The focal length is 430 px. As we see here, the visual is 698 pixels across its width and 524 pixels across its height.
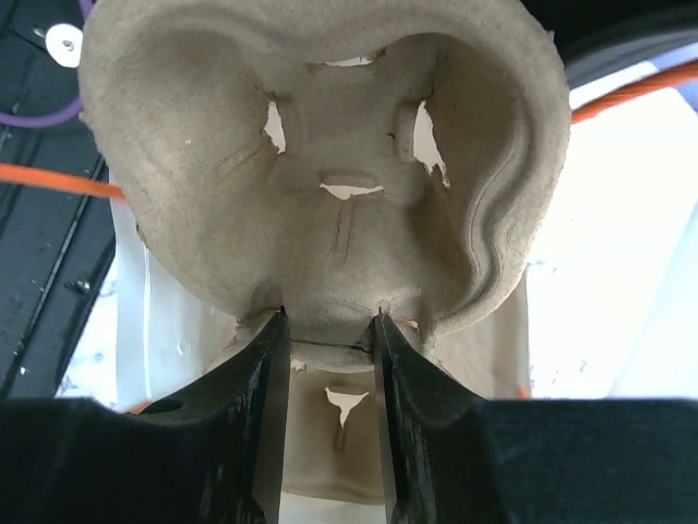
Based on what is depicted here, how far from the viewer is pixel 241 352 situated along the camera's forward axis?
0.103 metres

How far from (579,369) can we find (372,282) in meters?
0.616

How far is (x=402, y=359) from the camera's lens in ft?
0.320

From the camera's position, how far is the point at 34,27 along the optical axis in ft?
1.001

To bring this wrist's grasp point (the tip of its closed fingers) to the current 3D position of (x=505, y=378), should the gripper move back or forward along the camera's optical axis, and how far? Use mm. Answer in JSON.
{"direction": "forward", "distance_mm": 206}

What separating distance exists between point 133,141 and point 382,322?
0.264ft

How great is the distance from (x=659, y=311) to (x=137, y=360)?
725mm

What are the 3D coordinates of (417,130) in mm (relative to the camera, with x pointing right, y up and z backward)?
(19, 39, -126)

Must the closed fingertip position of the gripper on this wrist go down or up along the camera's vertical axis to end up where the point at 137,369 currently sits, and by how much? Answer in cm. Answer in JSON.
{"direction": "down", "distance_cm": 7.3}

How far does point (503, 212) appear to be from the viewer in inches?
3.83

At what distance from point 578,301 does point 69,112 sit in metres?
0.624

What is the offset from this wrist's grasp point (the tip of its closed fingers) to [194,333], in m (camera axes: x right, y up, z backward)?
(-0.128, -0.039, -0.215)

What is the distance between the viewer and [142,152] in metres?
0.099

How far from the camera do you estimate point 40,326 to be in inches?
13.80

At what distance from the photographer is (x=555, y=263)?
1.855 feet

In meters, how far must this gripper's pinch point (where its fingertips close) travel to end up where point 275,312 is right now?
0.022

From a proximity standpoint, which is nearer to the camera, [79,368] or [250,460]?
[250,460]

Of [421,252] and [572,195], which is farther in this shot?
[572,195]

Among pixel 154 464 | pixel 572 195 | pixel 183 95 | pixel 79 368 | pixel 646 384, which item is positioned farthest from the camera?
pixel 646 384

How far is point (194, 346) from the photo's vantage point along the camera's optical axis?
0.364 meters

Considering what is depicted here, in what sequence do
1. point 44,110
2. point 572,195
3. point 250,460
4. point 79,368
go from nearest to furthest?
point 250,460 < point 44,110 < point 79,368 < point 572,195

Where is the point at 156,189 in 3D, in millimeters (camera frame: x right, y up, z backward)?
(-48, 19, -105)

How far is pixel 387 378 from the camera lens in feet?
0.300

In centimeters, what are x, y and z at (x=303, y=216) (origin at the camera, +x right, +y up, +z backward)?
(-1.6, 1.6, -14.3)

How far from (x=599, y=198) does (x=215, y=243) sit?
1.923 ft

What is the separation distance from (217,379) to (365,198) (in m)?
0.078
